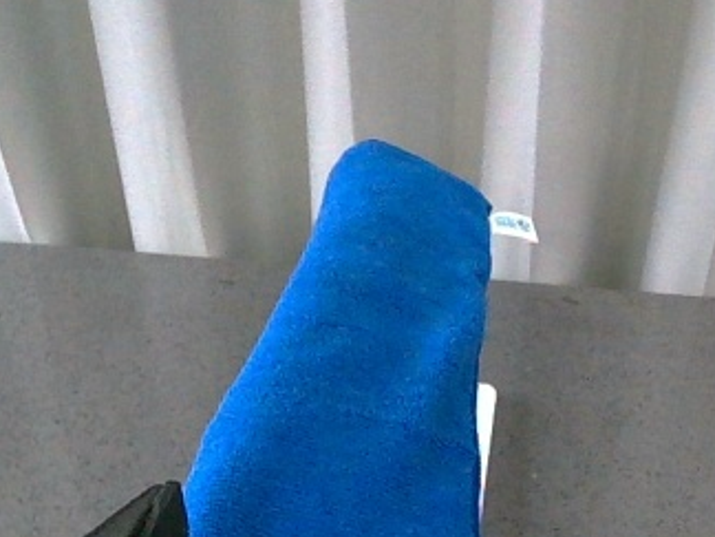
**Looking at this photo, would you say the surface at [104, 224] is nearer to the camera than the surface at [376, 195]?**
no

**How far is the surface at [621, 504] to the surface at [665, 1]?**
359 millimeters

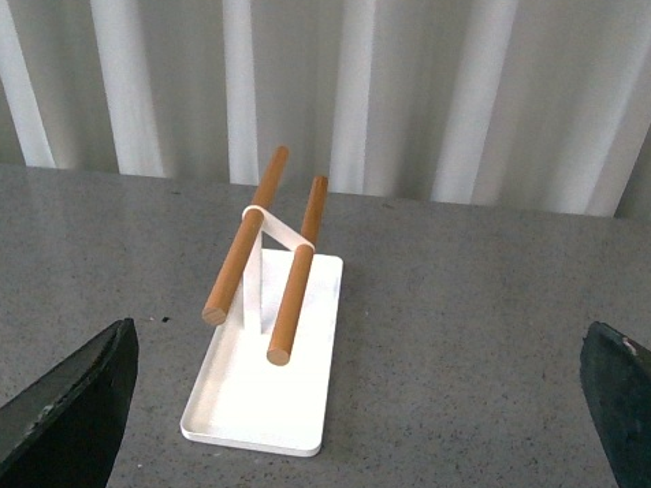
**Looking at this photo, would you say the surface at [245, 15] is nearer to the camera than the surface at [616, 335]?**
no

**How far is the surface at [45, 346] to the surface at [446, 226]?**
468 millimeters

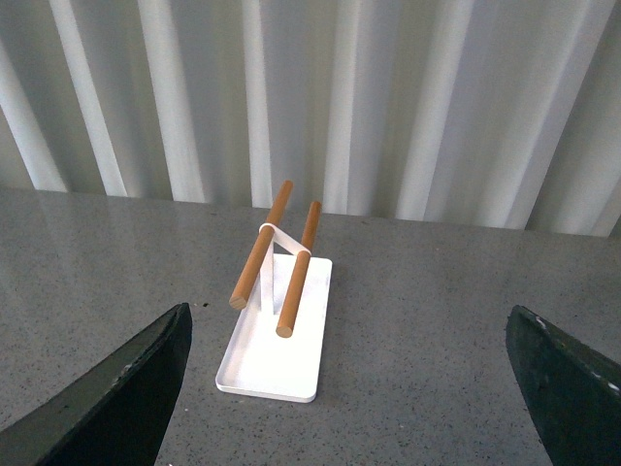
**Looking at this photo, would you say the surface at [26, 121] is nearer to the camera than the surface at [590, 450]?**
no

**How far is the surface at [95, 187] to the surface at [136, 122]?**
182 millimeters

